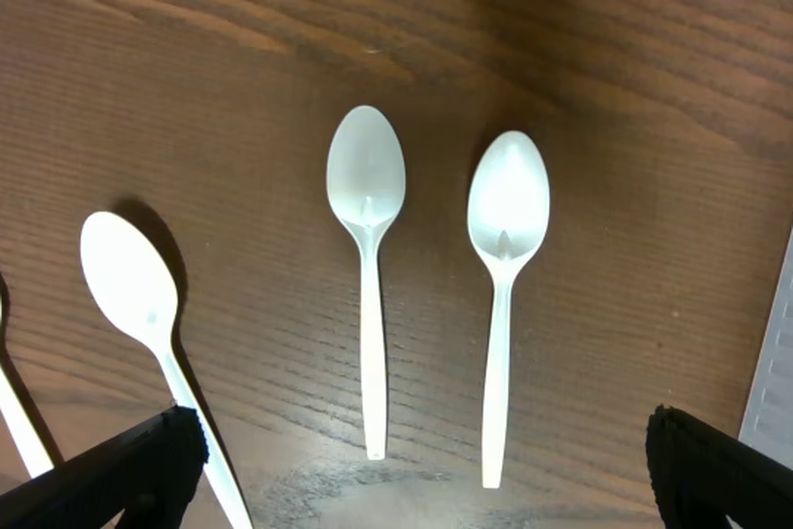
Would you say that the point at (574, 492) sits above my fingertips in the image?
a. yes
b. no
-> b.
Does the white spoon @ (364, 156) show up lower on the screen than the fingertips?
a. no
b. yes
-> a.
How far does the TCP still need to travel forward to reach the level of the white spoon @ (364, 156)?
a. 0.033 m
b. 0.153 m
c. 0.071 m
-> b.
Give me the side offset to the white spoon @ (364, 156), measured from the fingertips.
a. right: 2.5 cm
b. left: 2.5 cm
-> b.
